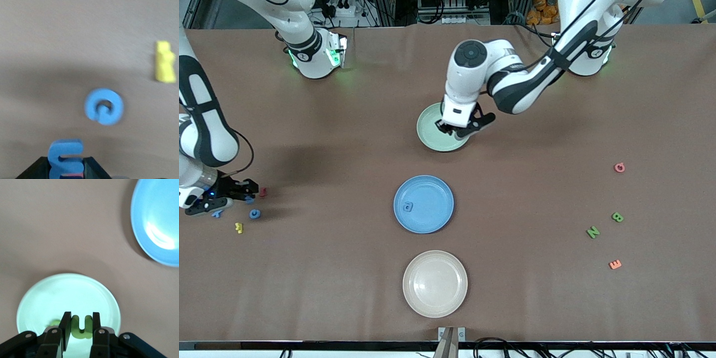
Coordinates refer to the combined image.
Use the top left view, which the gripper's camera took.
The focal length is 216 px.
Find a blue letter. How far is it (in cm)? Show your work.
Location: (65, 166)
Endpoints: (50, 167), (83, 166)
Size in pixels = √((83 - 50)² + (167 - 166)²) = 33 px
True size ≈ 2.2 cm
Distance = focal length · true size / size in pixels = 216 · 2.2 / 33 = 14.4 cm
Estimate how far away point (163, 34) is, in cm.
18.3
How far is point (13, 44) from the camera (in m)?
0.197
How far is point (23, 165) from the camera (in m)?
0.208
